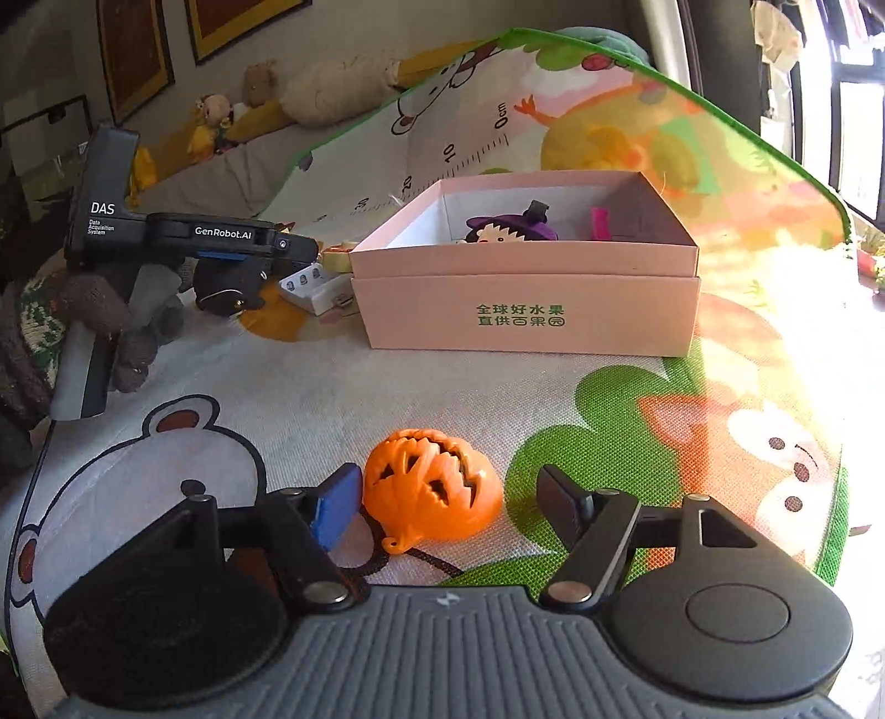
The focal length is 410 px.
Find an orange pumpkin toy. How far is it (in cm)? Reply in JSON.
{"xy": [428, 485], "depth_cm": 12.6}
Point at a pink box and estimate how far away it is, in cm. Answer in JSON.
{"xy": [622, 295], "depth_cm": 19.8}
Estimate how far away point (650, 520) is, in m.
0.079
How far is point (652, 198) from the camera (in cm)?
26.8
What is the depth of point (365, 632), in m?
0.047
